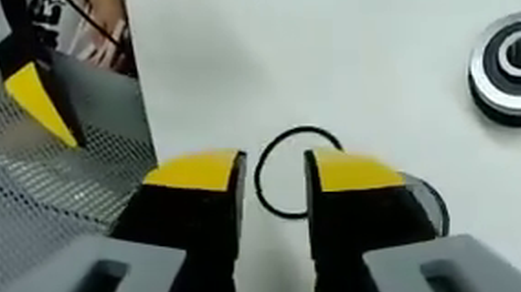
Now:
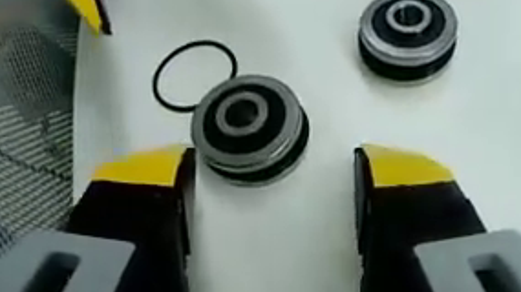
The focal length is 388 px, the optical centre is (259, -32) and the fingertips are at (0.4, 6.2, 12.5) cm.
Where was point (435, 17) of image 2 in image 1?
out of view
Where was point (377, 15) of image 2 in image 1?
[488, 58]
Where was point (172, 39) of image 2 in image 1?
[259, 130]
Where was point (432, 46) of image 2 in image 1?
out of view
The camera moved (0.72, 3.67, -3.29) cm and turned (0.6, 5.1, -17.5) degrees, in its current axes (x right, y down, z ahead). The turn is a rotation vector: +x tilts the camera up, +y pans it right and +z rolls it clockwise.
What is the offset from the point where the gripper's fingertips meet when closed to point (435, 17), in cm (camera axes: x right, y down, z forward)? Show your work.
Match in image 1: out of view, so can't triangulate
Estimated depth ~ 15.0 cm
Right of the camera ~ 7.4 cm
Down from the camera ~ 2.1 cm
Offset = (right, down, depth) - fingertips = (7.4, 2.1, 15.0) - (0.4, 6.2, 12.5) = (7.0, -4.1, 2.5) cm
Would closing now pinch that exact spot? no
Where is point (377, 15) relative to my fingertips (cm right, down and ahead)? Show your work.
Match in image 1: (488, 58)
Lens distortion: too large to triangulate
Estimated depth ~ 16.2 cm
Right of the camera ~ 5.1 cm
Down from the camera ~ 2.0 cm
Offset = (right, down, depth) - fingertips = (5.1, 2.0, 16.2) - (0.4, 6.2, 12.5) = (4.7, -4.2, 3.7) cm
Would closing now pinch that exact spot? no
